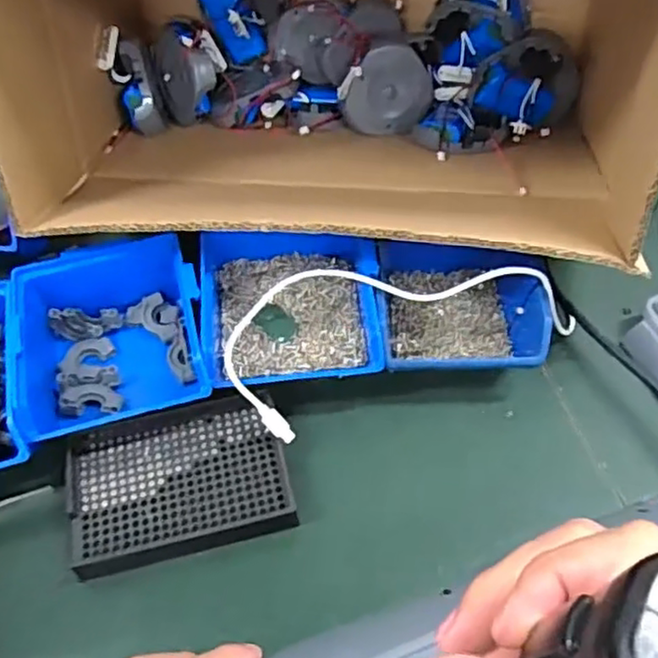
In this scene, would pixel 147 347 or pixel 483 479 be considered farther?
pixel 147 347

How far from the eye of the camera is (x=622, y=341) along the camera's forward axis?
48.8 cm

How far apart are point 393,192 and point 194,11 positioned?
0.27 metres

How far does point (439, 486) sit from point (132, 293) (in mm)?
269

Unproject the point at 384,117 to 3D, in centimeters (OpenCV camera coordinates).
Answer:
(4.8, -18.3, 58.1)

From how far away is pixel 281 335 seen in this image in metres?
0.48

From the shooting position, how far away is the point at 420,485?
43.4 centimetres

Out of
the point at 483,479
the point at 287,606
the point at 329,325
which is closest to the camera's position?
the point at 287,606

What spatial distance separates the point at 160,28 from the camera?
62.1cm

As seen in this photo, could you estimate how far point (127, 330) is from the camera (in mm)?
506

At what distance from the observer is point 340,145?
1.933 ft

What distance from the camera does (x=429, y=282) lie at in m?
0.53

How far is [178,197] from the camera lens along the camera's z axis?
515 mm

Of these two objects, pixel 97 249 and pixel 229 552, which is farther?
pixel 97 249

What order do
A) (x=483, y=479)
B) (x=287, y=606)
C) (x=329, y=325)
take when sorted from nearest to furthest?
(x=287, y=606), (x=483, y=479), (x=329, y=325)

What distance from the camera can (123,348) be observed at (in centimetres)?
49.3

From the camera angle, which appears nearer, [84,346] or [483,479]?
[483,479]

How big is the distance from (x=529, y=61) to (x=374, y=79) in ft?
0.42

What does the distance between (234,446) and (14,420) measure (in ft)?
0.44

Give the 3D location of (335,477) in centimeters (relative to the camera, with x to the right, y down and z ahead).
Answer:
(0.4, 9.6, 43.4)

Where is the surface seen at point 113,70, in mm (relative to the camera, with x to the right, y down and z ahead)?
(-185, -223, 577)

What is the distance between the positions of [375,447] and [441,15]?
0.36m

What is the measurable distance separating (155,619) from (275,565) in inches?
3.01
